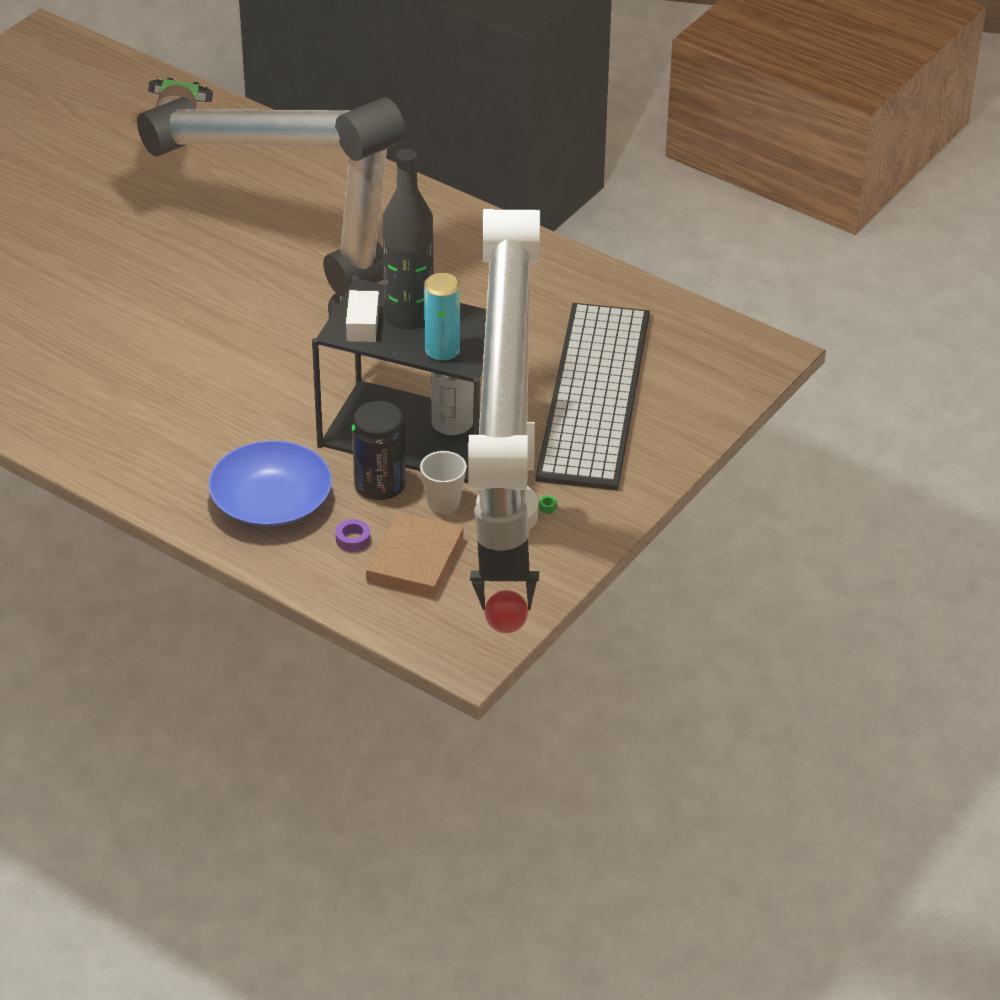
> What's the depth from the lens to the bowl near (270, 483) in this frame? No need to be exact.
About 430 centimetres.
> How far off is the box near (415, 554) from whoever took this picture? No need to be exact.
About 416 centimetres.
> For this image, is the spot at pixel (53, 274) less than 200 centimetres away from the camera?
Nope.
